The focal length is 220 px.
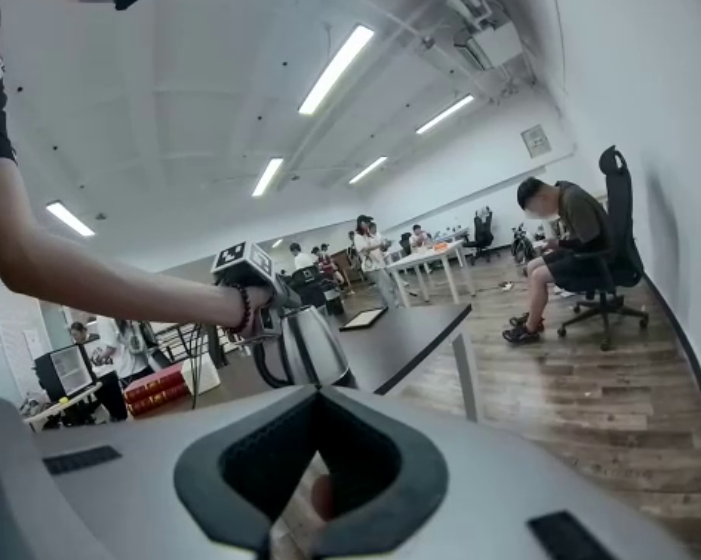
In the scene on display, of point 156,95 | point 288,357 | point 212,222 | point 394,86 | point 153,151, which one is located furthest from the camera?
point 212,222

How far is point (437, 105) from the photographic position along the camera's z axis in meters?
3.684

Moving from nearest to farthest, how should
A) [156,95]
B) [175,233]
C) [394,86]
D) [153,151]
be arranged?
[156,95], [153,151], [394,86], [175,233]

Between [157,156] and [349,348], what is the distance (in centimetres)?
414.6

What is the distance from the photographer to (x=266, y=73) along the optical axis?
2.129m

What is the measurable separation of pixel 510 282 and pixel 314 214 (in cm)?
457.9

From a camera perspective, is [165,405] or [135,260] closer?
[165,405]

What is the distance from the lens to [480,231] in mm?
4567

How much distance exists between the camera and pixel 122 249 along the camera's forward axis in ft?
9.478

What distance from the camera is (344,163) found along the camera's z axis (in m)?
5.298

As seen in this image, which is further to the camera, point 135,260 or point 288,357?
point 135,260

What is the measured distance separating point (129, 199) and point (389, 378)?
5268 millimetres

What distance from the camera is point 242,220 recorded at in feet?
14.769

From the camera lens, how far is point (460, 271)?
4.145 metres

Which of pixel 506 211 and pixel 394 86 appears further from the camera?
pixel 506 211

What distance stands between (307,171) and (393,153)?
7.404ft

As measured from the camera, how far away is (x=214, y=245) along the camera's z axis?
4.068m

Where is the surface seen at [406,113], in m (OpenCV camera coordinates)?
(1.217, -3.341, 3.882)

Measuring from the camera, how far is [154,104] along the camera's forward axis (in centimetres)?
170.2

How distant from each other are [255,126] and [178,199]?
2.262 m

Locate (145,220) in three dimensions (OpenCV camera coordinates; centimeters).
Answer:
(-391.1, -117.6, 319.0)

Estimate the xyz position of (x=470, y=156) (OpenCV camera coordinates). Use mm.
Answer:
(2682, -2669, 4304)

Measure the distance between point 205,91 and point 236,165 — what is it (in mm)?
1872
